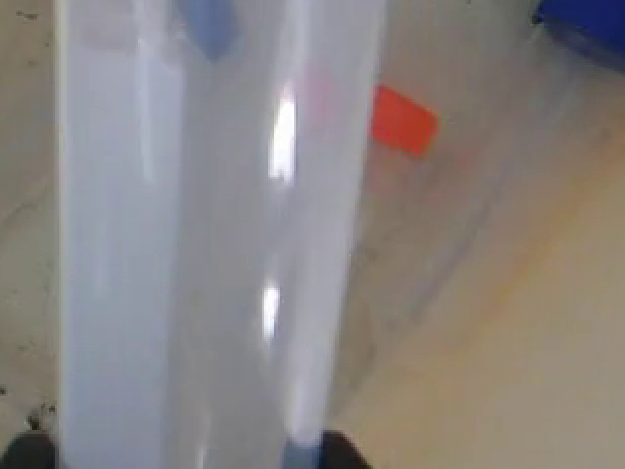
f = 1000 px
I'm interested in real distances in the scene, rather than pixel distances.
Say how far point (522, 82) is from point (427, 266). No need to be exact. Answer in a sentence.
The Euclidean distance from point (522, 82) to point (427, 266) measures 6 centimeters.
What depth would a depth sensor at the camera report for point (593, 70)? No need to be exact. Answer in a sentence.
From where the picture was taken, point (593, 70) is about 29 centimeters away.
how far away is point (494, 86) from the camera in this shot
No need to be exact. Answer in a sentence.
Looking through the camera, point (494, 86) is about 29 centimeters away.
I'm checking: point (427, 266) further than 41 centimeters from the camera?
no
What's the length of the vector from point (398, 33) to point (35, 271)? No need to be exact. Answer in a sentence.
Measured in 3D, the distance from point (398, 33) to point (35, 271) is 13 centimeters.
